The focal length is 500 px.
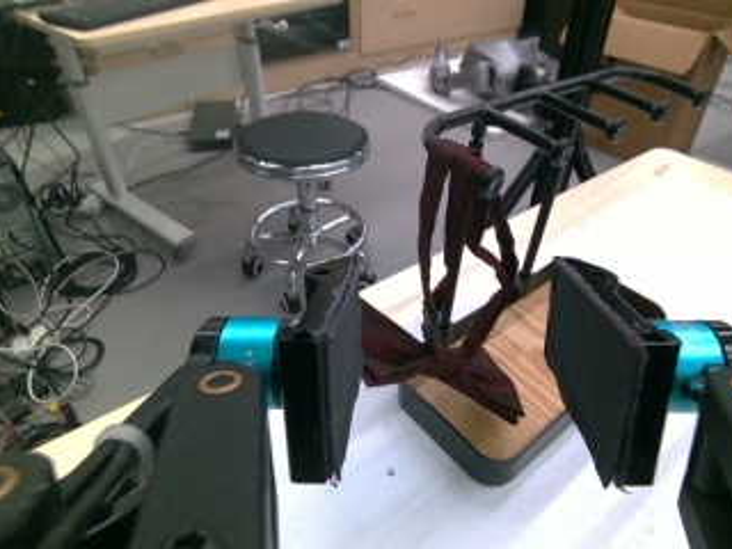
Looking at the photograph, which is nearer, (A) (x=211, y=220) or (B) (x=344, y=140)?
(B) (x=344, y=140)

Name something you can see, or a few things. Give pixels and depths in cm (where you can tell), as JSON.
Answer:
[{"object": "black metal rack", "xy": [563, 108], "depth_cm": 25.2}, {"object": "dark red fabric bow tie", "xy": [460, 344]}]

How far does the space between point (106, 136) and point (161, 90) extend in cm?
25.4

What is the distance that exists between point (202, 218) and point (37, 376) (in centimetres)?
67.0

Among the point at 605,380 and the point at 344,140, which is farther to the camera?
the point at 344,140

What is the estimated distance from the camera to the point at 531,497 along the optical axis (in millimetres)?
279

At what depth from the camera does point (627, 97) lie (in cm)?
26.7

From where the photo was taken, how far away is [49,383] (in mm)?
1144

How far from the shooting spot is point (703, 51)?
1601mm

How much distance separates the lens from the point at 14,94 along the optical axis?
2130 millimetres

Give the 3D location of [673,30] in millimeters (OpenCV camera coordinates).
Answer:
(1068, -847, 1623)

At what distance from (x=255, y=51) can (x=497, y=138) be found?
3.480 ft

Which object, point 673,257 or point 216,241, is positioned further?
point 216,241

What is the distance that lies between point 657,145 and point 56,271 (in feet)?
6.91

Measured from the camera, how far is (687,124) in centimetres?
185.4

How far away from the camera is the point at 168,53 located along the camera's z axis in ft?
5.49

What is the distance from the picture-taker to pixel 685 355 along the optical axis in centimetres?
7.2

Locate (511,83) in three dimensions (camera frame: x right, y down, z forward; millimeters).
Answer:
(683, -896, 2265)
